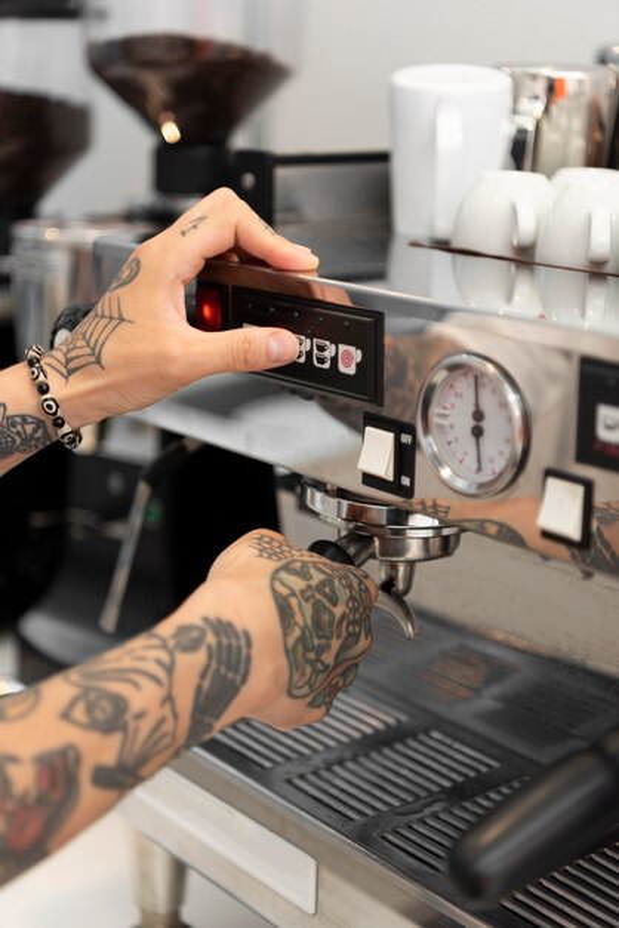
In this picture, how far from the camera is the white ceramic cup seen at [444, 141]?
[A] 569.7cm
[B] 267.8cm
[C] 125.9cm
C
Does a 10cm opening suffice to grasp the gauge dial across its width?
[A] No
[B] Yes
B
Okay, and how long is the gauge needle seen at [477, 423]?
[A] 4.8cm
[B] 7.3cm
A
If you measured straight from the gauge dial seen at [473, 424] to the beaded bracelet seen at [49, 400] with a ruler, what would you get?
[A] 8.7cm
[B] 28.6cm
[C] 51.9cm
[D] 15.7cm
B
